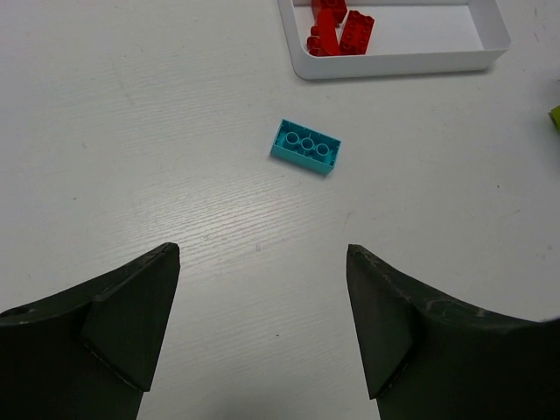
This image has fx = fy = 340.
Query: For this image, determine the depth of the spot at 410,270. In centimeters, please. No need to be exact. Digits only.
Result: 35
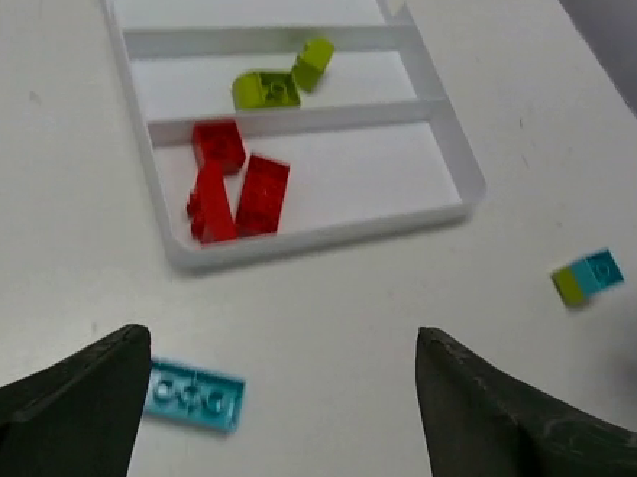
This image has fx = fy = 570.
Query: For this image, determine the depth of the flat cyan lego seen at 196,398. In centimeters, please. No need to be exact. Digits only.
Result: 34
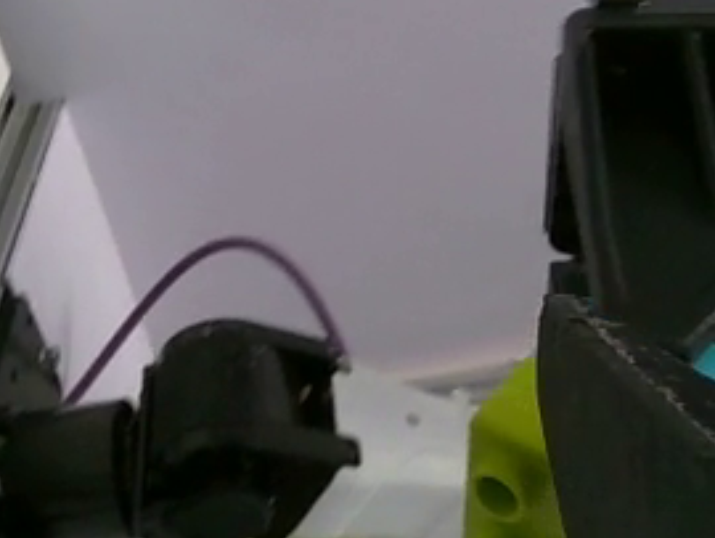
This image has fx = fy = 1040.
Query: For this image, determine the depth of the spot at 311,176. In centimeters, please. No need to be exact. Digits only.
Result: 71
